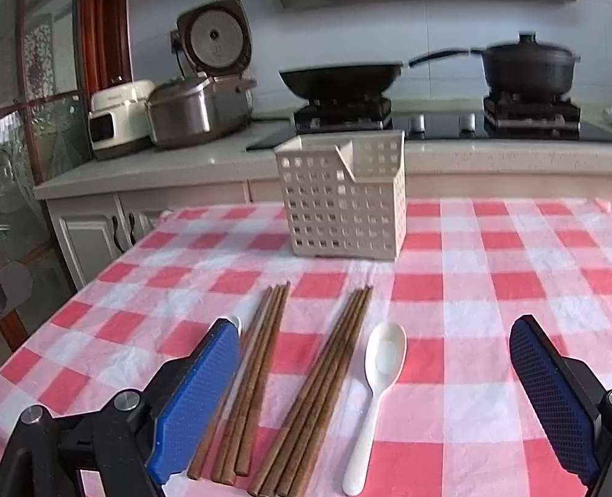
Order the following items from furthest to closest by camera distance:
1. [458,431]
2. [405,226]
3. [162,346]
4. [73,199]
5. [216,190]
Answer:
[73,199] → [216,190] → [405,226] → [162,346] → [458,431]

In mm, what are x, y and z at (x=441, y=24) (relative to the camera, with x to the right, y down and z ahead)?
(387, -680, 946)

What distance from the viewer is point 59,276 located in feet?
3.982

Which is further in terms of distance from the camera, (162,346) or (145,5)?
(145,5)

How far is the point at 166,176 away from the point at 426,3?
890 millimetres

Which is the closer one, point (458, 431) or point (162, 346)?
point (458, 431)

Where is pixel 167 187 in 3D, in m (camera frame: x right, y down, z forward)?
(-0.309, -0.128, 0.787)

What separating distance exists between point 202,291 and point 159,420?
1.308ft

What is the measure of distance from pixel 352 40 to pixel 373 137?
0.773m

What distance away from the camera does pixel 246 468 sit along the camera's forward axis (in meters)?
0.228

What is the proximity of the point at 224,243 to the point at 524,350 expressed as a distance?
1.740ft

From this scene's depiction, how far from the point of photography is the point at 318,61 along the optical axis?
1.115 meters

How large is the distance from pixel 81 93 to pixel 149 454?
160.6 cm

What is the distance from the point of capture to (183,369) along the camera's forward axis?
9.6cm

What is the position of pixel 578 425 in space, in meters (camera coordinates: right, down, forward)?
(0.057, 0.041, 0.060)

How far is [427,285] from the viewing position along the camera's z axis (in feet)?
1.312

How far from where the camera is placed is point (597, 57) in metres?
0.816

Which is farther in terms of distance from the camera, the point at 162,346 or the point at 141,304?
the point at 141,304

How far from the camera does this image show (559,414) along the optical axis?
7.0 centimetres

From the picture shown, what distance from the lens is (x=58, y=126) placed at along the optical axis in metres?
1.305

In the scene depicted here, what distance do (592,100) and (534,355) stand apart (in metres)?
1.263

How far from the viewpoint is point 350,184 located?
43.0 centimetres

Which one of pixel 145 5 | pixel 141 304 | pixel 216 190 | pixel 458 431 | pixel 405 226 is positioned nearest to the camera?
pixel 458 431
